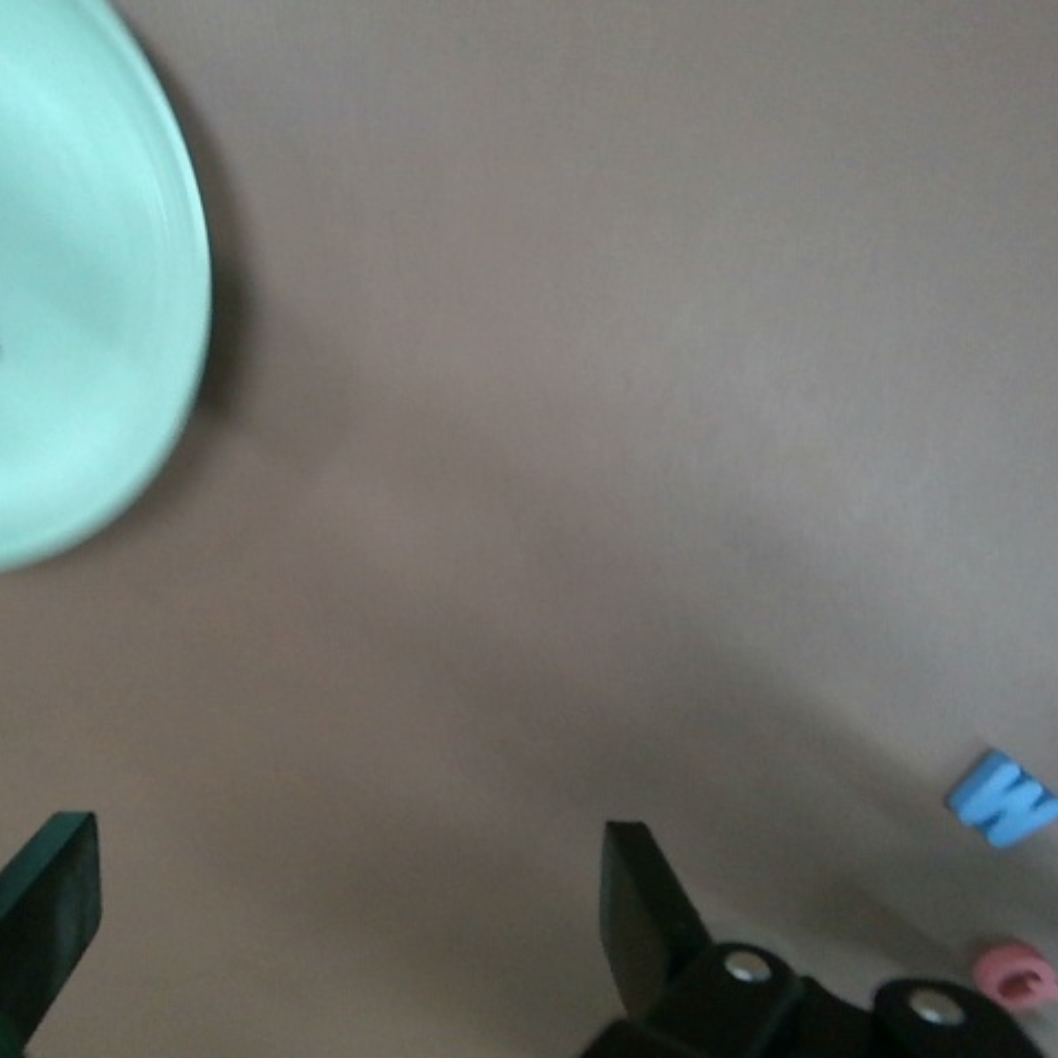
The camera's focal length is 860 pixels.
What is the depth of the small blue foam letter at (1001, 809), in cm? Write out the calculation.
Actual span ≈ 3.0 cm
Endpoints: (982, 832), (1029, 777)
Span in the image = √((1029 − 982)² + (832 − 777)²) = 72 px
Distance = focal length × actual span / span in the image = 860 × 3.0 / 72 = 35.8 cm
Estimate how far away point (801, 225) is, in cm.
27.1
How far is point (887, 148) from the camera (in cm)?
26.2
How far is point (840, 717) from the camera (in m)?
0.341
